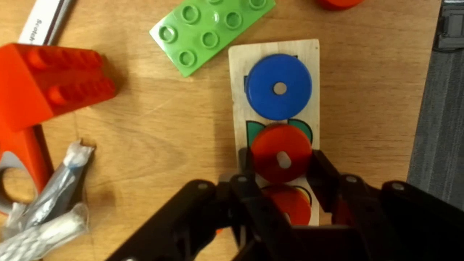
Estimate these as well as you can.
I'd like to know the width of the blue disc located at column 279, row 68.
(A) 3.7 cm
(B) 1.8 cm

A

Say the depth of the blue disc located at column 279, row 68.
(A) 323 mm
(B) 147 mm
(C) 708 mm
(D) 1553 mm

B

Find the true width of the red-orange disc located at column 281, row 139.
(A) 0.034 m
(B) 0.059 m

A

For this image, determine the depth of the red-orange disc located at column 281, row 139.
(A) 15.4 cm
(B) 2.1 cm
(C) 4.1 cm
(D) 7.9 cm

A

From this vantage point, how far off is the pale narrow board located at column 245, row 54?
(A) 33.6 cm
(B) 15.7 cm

B

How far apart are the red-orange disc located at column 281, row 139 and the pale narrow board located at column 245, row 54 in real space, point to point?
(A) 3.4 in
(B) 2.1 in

B

